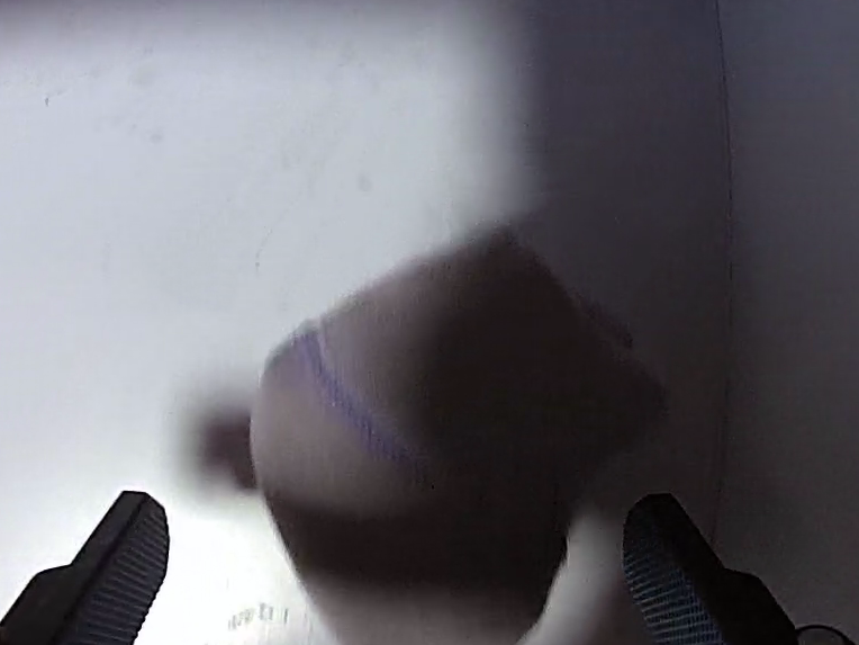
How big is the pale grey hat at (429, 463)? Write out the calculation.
True size ~ 9.8 cm
Endpoints: (310, 599), (578, 296)
Size in pixels = sqrt((578 - 310)**2 + (599 - 296)**2) = 405 px
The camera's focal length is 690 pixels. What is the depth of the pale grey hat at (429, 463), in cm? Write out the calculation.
Distance from the camera = focal length * true size / size in pixels = 690 * 9.8 / 405 = 16.7 cm
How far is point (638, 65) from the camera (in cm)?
16.9
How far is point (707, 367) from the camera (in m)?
0.159
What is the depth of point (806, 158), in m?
0.128
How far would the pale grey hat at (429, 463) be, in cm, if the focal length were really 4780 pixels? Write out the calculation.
Distance from the camera = focal length * true size / size in pixels = 4780 * 9.8 / 405 = 115.7 cm
